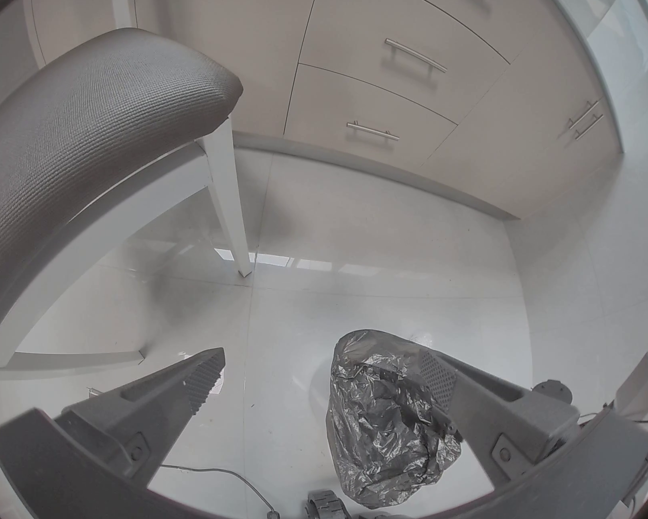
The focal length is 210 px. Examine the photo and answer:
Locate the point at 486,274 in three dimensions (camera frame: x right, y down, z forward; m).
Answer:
(0.713, 0.074, 0.777)

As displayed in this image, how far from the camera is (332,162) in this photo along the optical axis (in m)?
0.707

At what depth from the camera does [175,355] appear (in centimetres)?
38.2

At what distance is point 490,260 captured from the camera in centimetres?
82.3

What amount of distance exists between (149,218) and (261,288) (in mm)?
375

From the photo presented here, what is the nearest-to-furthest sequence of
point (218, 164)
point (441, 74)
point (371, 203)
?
point (218, 164)
point (441, 74)
point (371, 203)

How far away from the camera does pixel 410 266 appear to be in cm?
65.5

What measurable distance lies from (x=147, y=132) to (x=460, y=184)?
904 mm

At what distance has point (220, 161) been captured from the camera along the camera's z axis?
152mm

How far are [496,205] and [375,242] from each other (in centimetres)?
68.9

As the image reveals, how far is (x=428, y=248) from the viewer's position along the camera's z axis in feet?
2.321

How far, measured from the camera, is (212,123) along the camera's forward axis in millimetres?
98

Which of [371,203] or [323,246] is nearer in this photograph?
[323,246]

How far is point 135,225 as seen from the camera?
0.126m

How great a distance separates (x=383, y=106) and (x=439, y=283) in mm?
576

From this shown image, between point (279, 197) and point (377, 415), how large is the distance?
576 mm

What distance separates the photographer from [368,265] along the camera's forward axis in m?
0.609

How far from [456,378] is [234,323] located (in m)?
0.472

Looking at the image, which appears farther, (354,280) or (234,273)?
(354,280)

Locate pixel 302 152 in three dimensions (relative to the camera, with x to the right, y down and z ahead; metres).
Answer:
(-0.072, -0.368, 0.667)

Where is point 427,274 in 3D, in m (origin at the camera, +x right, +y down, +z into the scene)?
(0.350, 0.053, 0.666)

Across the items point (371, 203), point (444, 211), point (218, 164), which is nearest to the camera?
point (218, 164)
